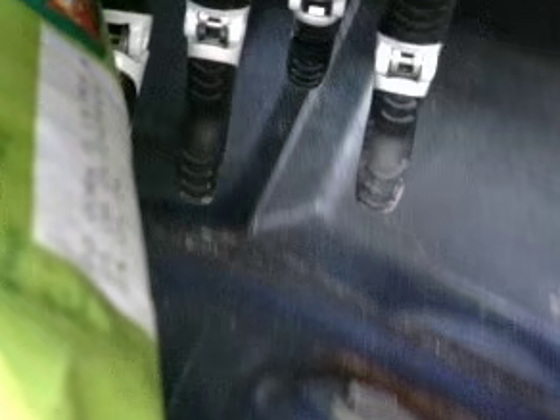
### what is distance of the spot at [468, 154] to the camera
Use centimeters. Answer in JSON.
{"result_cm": 33.8}

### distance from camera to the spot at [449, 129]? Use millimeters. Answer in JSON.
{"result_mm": 343}

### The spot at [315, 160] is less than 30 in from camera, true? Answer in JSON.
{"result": true}

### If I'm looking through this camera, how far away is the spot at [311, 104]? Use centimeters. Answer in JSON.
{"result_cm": 35.3}

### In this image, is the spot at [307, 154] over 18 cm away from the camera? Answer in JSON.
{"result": true}

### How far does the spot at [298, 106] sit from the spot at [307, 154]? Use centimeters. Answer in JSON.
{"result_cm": 2.6}

